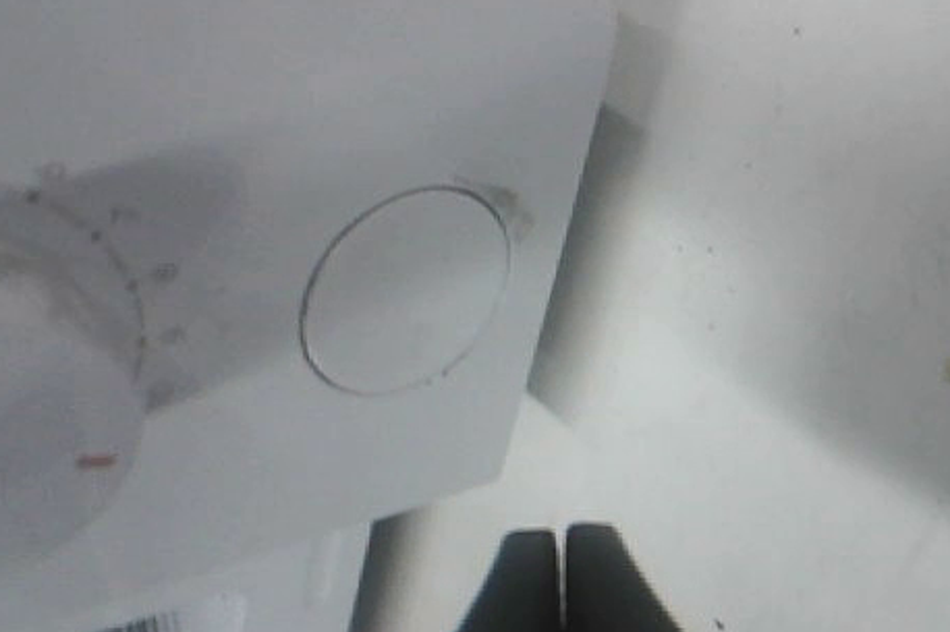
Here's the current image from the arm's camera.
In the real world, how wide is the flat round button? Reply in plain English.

Probably around 1.3 in.

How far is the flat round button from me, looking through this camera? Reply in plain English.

About 5.6 in from the camera.

